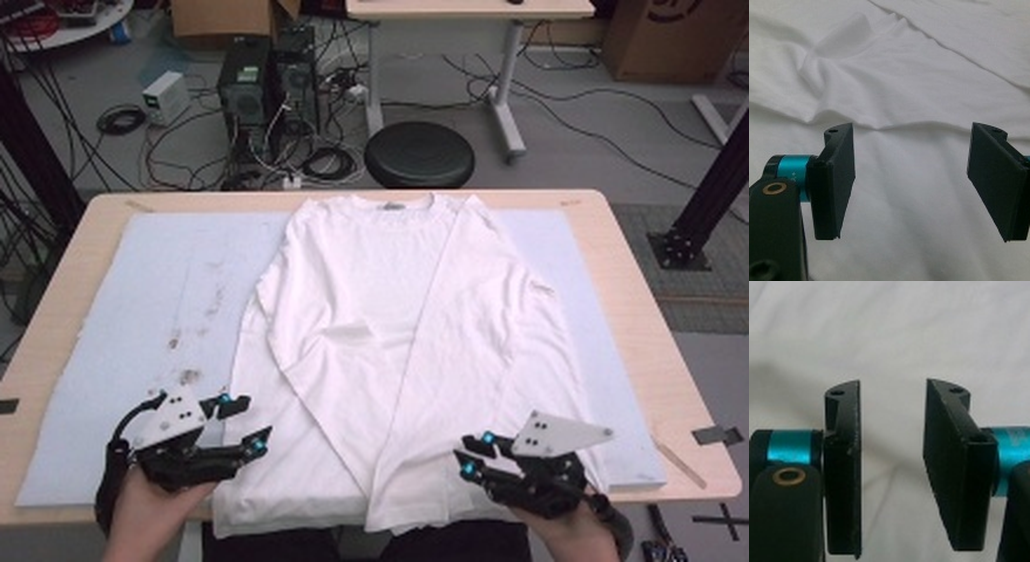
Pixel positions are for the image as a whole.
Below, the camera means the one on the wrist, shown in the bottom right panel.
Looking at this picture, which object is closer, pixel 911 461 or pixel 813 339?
pixel 911 461

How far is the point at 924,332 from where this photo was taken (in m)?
0.212

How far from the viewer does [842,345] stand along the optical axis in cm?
20.8

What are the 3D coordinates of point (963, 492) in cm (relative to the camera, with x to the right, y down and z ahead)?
(1.5, 1.4, 8.0)

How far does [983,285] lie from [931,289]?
1.22 inches

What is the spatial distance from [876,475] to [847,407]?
71 mm

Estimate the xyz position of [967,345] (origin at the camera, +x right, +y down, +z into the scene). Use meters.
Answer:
(0.039, -0.039, 0.206)

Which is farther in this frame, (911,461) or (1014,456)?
(911,461)

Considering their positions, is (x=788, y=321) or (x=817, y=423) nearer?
(x=817, y=423)

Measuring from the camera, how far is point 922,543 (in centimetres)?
14.3

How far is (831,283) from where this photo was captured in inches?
9.55

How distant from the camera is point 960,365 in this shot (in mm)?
197

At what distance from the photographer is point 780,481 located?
0.231ft

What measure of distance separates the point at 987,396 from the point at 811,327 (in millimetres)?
103

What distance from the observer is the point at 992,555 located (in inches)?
5.45

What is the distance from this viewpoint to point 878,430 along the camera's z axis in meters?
0.173

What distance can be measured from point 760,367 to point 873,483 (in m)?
0.090
